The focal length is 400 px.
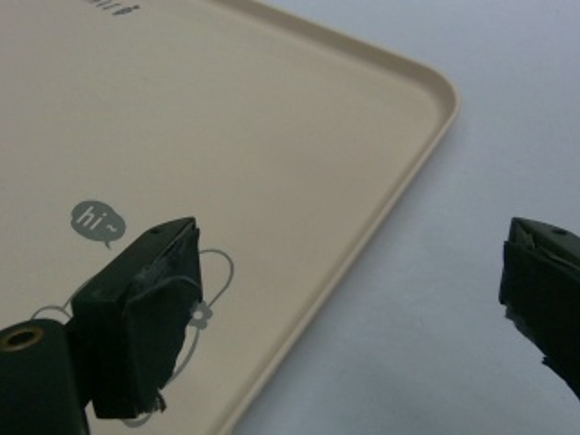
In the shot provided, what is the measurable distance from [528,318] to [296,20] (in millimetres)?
248

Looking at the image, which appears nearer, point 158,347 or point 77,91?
point 158,347

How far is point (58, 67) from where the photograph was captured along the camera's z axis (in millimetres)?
266

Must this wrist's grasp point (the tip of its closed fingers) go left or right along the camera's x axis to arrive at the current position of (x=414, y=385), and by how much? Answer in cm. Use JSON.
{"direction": "right", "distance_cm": 3.1}

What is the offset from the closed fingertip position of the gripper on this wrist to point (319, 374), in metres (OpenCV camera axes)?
(-0.005, 0.055, 0.041)

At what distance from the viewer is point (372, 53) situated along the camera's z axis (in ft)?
0.805

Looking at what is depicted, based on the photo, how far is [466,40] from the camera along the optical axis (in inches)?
10.27

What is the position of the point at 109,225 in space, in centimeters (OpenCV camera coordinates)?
(-8.6, 0.4, 19.5)

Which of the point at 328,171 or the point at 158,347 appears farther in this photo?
the point at 328,171

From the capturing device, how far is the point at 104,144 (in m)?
0.225

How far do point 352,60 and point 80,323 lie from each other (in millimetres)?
229

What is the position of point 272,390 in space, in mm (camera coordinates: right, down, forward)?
(-6, 66, 151)

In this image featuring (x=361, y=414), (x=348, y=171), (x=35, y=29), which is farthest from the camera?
(x=35, y=29)

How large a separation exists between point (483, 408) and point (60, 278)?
7.22 inches

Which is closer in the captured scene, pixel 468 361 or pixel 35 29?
pixel 468 361

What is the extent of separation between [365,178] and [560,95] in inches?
5.53

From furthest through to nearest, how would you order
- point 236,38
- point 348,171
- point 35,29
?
point 35,29 → point 236,38 → point 348,171

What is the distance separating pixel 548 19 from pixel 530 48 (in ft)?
0.136

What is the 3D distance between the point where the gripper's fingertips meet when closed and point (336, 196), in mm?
85

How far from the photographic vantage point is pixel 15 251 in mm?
191

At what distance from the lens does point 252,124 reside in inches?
8.90

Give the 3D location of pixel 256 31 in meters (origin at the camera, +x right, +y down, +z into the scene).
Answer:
(-0.023, -0.129, 0.274)

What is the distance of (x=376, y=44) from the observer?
24.6 centimetres

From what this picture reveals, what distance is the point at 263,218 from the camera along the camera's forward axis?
191 mm

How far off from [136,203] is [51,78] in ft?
0.414

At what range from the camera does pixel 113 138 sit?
22.7cm

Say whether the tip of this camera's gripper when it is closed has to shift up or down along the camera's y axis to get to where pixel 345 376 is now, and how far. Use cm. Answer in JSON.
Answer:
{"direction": "down", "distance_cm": 5.5}
